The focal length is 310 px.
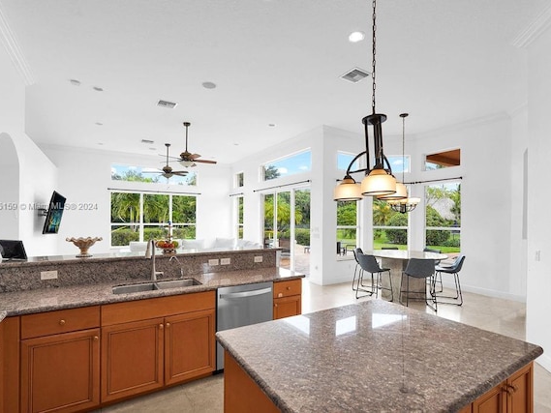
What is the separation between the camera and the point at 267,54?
11.4ft

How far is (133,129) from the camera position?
6382mm

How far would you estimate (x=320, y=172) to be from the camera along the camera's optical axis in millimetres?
6355

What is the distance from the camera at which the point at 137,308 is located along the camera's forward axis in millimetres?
2343

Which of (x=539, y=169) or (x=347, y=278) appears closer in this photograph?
(x=539, y=169)

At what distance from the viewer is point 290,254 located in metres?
7.51

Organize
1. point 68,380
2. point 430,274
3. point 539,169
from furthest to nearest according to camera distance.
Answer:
1. point 430,274
2. point 539,169
3. point 68,380

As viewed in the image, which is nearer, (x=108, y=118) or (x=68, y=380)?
(x=68, y=380)

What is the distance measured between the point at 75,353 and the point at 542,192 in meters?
4.21

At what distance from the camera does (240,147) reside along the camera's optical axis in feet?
26.3

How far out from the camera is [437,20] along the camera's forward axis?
112 inches

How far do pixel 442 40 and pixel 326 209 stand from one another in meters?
3.73

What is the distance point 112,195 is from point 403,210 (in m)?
7.53

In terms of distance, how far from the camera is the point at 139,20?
2912mm

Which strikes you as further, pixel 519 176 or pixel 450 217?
pixel 450 217

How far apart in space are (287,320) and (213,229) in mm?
8450

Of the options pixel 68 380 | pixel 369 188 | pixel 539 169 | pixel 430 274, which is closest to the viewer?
pixel 369 188

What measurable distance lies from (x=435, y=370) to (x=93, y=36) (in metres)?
3.97

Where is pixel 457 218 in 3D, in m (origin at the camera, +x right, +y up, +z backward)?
(3.68, -0.23, -6.10)

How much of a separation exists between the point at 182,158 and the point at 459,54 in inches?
172

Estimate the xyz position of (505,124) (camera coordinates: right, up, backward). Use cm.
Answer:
(405, 145, -531)

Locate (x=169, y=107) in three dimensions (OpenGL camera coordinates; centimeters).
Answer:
(-176, 165, -513)

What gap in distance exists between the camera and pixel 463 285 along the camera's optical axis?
584 cm
